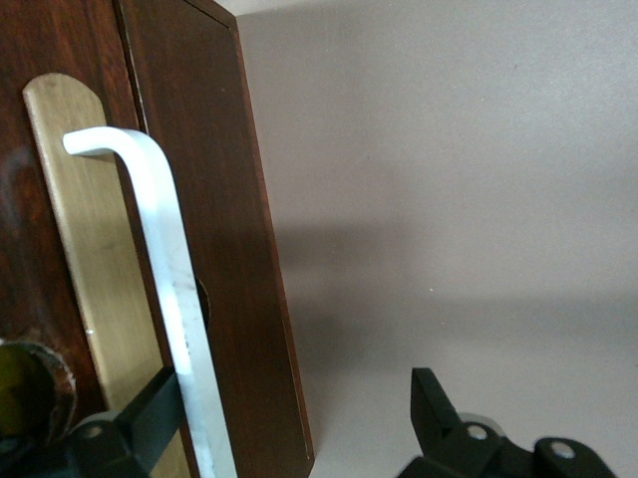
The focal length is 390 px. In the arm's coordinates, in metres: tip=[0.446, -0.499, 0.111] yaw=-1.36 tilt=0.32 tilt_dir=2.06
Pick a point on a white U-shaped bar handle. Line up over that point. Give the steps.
White U-shaped bar handle: pixel (141, 153)
Spot straight below the gripper: (359, 300)
Offset right in the image ≈ -0.038 m
Offset up in the image ≈ 0.098 m
Image right, in the arm's axes = (cos(yaw), sin(yaw)) = (cos(-1.36), sin(-1.36)) = (0.209, -0.978)
Image up, in the arm's axes = (-sin(yaw), cos(yaw)) = (0.978, 0.209)
Move = offset right * image right + offset up * image up = -0.038 * (0.209, -0.978) + 0.098 * (0.978, 0.209) = (0.088, 0.058) m
Target = tip + move = (0.446, -0.499) + (0.088, 0.058) = (0.534, -0.441) m
Distance to move = sqrt(0.088^2 + 0.058^2) = 0.105 m
Lined up before moving (within 0.02 m)? 0.105 >= 0.02, so no
